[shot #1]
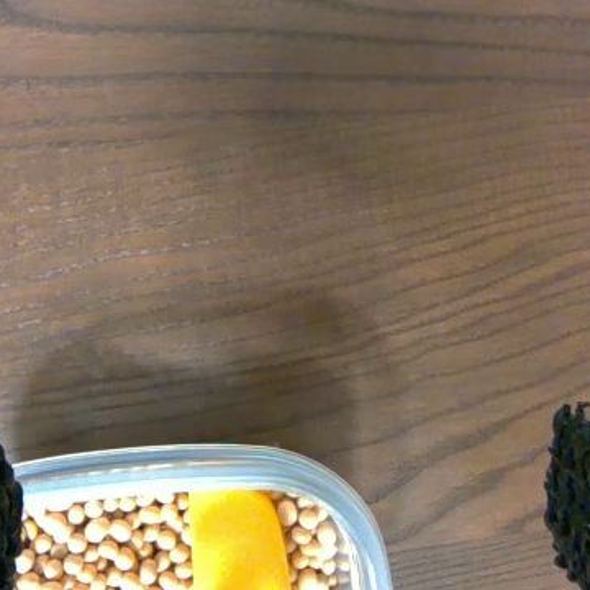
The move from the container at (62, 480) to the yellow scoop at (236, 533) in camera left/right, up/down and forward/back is 0.052 meters to the right, 0.021 meters down and 0.011 meters forward.
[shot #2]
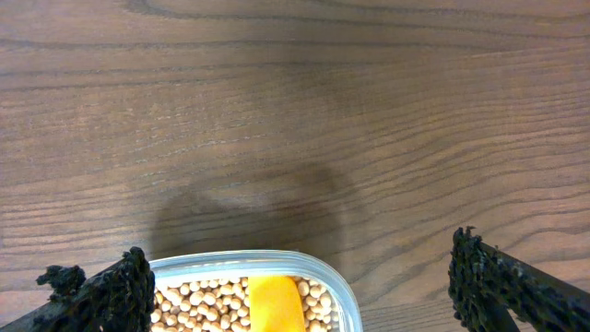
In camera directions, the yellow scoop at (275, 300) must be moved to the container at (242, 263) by 0.017 meters to the left, 0.024 meters up and 0.008 meters back.
